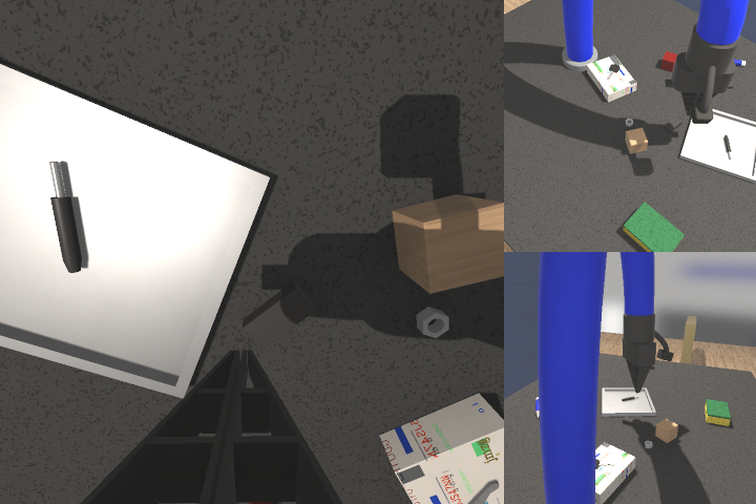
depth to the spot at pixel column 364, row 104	14.3 centimeters
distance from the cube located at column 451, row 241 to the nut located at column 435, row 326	7.8 centimeters
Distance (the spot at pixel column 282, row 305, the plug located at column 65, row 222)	12.4 centimeters
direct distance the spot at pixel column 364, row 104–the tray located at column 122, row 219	14.3 centimeters
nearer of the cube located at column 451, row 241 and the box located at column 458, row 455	The cube
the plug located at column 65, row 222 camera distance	15.8 centimeters
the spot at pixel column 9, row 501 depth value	24.1 centimeters
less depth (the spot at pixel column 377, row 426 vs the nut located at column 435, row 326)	The nut located at column 435, row 326
